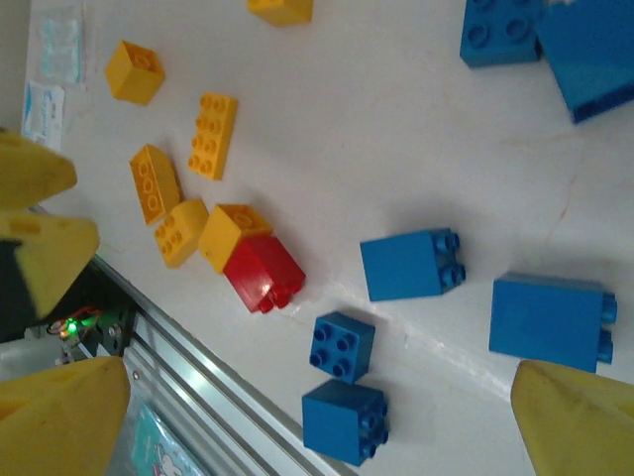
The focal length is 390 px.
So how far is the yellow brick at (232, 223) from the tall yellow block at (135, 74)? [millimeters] 175 millimeters.
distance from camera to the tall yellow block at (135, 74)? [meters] 0.328 meters.
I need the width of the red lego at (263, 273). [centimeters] 4.2 centimeters.
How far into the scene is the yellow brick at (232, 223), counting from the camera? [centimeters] 25.9 centimeters.
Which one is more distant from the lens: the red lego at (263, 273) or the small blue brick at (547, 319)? The red lego.
